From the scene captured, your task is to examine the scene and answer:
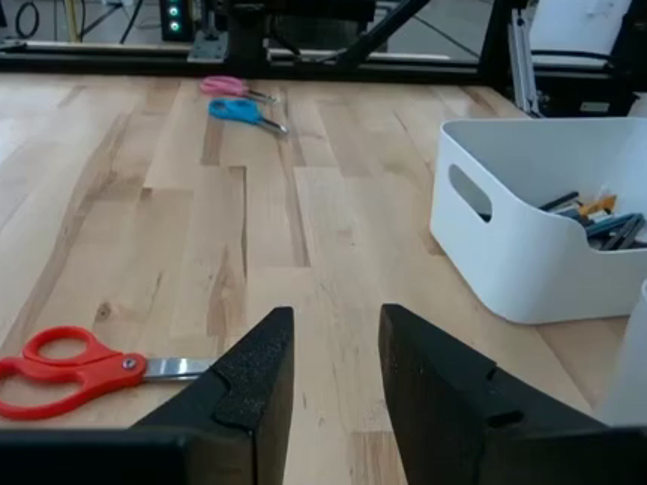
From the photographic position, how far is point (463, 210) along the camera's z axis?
324mm

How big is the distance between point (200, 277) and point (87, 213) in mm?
122

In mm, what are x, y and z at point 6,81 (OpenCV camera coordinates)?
(-420, -213, 613)

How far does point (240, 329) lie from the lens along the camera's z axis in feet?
0.902

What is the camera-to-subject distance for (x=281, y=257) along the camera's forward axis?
0.336 metres

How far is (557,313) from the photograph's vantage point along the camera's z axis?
0.965ft

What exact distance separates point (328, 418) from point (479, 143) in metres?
0.235

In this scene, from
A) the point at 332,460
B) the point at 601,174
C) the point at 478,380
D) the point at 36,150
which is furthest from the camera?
the point at 36,150

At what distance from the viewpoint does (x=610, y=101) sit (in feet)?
2.469

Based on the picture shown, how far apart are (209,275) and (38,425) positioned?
13.0 cm

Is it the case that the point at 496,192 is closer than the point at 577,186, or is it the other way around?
the point at 496,192

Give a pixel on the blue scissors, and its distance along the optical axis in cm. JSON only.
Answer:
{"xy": [240, 111], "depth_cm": 55.9}

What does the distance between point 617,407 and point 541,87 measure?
0.621m

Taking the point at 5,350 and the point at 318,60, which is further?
the point at 318,60

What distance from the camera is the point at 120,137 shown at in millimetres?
485

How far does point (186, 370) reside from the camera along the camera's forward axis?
244 millimetres

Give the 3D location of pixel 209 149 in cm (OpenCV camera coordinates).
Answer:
(-11.4, -9.2, 47.5)

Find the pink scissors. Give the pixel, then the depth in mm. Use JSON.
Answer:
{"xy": [221, 87], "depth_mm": 626}

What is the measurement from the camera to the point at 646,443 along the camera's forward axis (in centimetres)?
3.7
